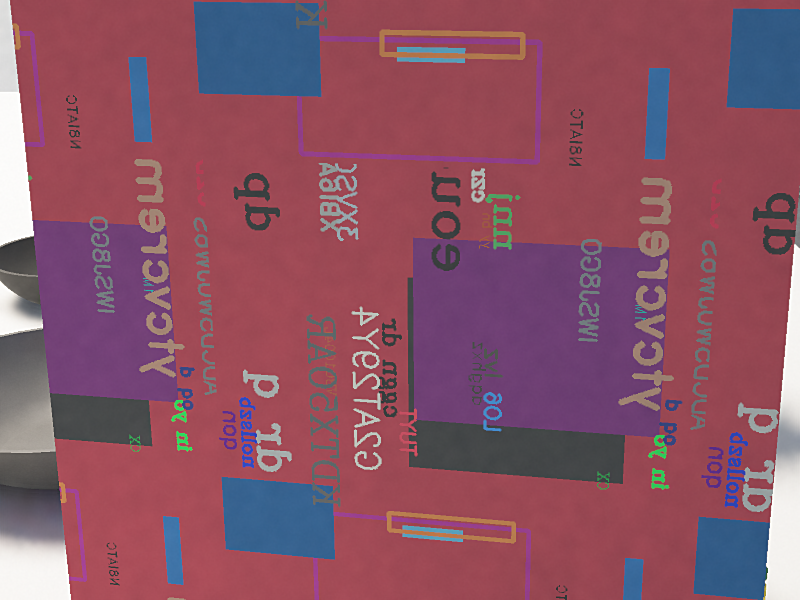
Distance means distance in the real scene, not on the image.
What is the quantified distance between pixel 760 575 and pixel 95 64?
0.790 ft

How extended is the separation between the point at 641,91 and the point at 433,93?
55mm

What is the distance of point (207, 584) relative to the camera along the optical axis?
430mm

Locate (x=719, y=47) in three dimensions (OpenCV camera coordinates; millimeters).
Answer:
(82, -65, 346)

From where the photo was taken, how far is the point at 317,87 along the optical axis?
370mm

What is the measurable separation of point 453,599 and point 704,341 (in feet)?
0.372

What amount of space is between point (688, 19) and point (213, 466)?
19.4cm

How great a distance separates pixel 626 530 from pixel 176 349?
0.144 metres

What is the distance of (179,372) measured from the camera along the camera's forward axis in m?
0.408

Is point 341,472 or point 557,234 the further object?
point 341,472

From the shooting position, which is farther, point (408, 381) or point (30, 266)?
point (30, 266)

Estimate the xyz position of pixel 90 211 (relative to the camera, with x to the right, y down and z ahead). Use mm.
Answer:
(-91, -26, 396)

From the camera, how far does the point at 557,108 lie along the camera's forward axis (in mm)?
359

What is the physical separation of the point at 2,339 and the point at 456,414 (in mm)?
418

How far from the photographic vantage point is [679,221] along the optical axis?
0.362 m

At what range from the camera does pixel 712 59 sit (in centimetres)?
34.7

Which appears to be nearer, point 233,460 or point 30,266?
point 233,460

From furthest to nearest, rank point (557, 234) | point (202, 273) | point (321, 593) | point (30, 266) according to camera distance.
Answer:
point (30, 266) > point (321, 593) > point (202, 273) > point (557, 234)

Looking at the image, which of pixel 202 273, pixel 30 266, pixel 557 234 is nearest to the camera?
pixel 557 234

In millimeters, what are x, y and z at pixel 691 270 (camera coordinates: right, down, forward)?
(79, -8, 366)

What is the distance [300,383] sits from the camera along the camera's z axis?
40.1cm

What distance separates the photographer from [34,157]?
1.294ft

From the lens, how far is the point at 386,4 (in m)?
0.359
